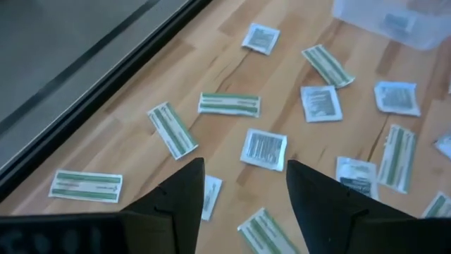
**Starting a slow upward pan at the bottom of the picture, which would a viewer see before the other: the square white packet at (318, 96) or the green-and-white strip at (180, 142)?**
The green-and-white strip.

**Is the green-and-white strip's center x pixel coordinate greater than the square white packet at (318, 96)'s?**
No.

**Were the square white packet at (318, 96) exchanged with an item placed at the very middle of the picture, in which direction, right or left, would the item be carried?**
Right.

